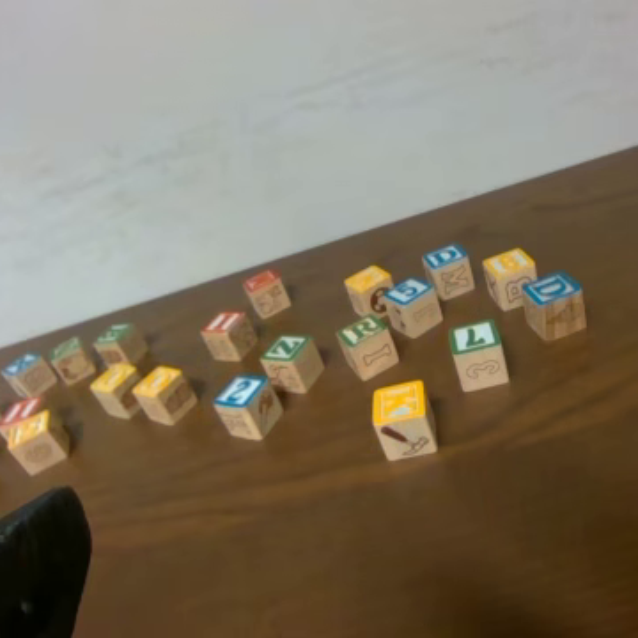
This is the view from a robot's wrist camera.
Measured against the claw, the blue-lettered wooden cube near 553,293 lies right.
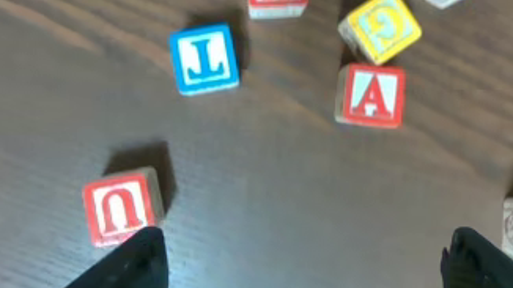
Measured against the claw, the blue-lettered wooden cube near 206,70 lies left.
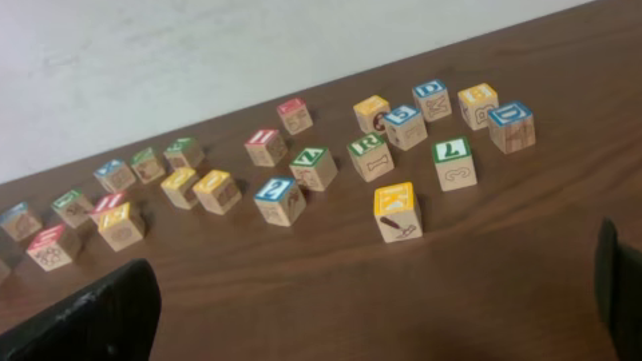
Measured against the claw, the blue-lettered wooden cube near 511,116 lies right.
